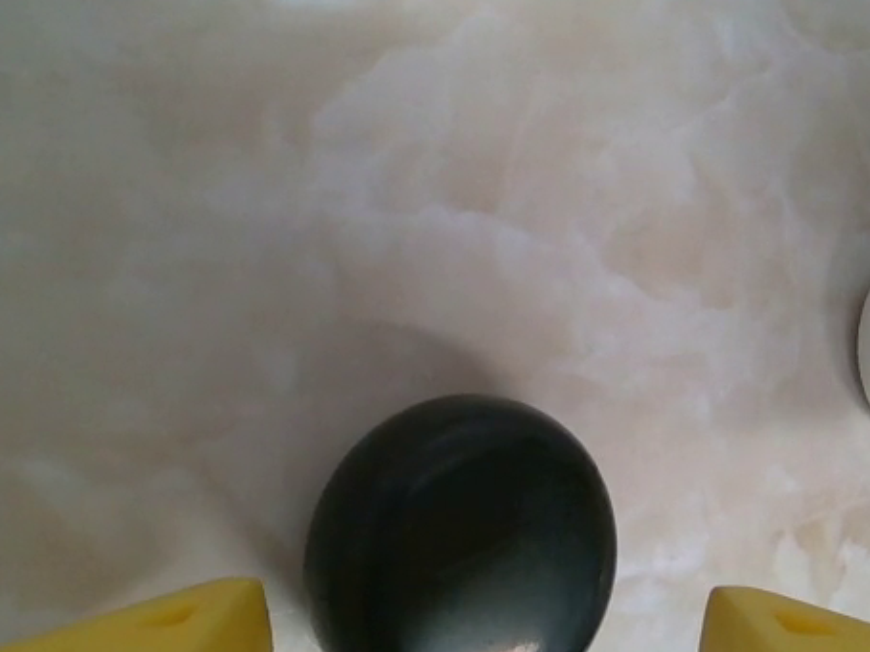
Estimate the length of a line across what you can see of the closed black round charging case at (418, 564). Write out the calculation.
Real size ≈ 4.8 cm
Edge pixels: (303, 564), (616, 564)
Size in pixels = 616 − 303 = 313 px
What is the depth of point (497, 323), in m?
0.129
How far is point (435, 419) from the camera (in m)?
0.107
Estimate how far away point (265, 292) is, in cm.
11.0
